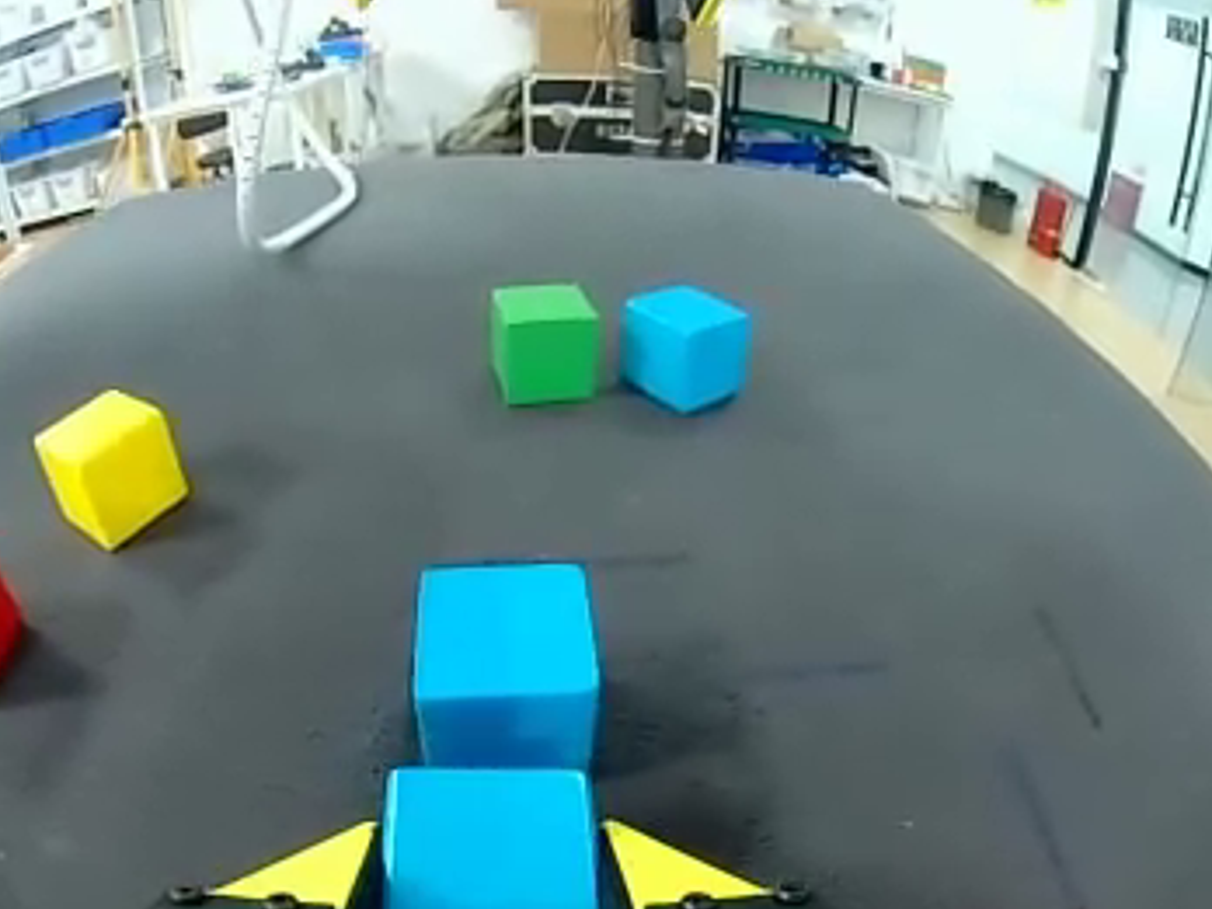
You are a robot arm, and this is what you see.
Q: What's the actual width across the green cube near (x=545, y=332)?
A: It's about 3.3cm across.
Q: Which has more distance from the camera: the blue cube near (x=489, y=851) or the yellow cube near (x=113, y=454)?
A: That would be the yellow cube.
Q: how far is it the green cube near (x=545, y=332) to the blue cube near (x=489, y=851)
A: It's about 17.1cm.
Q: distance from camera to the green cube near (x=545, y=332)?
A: 22.2cm from the camera.
